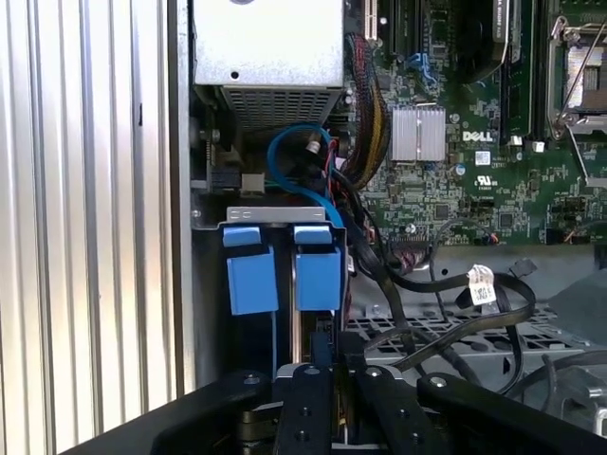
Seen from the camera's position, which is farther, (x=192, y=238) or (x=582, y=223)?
(x=582, y=223)

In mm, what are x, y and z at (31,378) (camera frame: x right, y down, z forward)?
(-230, 124, 313)

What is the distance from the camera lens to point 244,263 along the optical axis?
168 millimetres

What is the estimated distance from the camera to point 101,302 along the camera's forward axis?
31.5cm

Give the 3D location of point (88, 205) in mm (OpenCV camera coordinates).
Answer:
(-179, -22, 309)

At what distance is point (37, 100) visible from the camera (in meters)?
0.30

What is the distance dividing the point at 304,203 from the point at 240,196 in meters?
0.04

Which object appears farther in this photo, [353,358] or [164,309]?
[164,309]

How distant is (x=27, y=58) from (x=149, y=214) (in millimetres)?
157

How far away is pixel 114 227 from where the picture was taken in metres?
0.31

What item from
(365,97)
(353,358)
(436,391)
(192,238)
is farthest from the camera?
(365,97)

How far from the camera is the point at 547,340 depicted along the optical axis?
26.1cm

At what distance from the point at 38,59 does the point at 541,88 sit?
411 mm

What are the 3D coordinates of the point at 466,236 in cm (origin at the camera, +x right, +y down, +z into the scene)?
(13.7, 0.4, 31.6)

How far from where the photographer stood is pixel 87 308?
314mm

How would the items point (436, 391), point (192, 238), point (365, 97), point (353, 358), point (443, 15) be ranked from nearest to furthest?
1. point (436, 391)
2. point (353, 358)
3. point (192, 238)
4. point (365, 97)
5. point (443, 15)

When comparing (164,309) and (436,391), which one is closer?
(436,391)

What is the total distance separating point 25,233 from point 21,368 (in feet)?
0.37

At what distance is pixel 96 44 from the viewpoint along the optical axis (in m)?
0.30

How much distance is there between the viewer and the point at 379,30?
29.7 centimetres

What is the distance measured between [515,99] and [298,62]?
22.2 centimetres

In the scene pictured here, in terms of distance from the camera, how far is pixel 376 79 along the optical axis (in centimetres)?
22.4

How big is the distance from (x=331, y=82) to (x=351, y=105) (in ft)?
0.48
